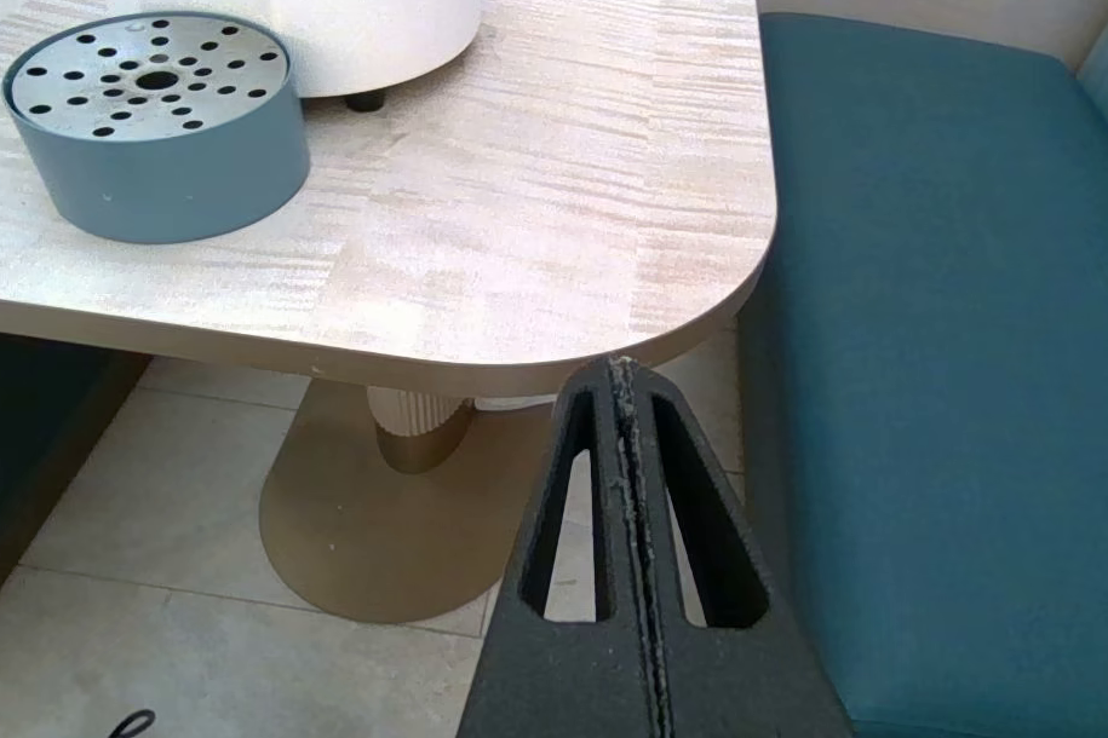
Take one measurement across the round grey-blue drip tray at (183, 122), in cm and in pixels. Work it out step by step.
Real size ≈ 12.0 cm
Edge pixels: (31, 156), (297, 97)
Size in pixels = √((297 - 31)² + (156 - 97)²) = 272 px
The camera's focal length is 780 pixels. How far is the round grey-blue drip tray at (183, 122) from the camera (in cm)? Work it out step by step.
Distance from the camera = focal length · real size / size in pixels = 780 · 12.0 / 272 = 34.4 cm
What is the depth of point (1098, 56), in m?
1.04
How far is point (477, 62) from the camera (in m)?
0.53
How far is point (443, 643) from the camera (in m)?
0.90
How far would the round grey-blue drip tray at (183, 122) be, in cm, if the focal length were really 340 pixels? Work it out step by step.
Distance from the camera = focal length · real size / size in pixels = 340 · 12.0 / 272 = 15.0 cm
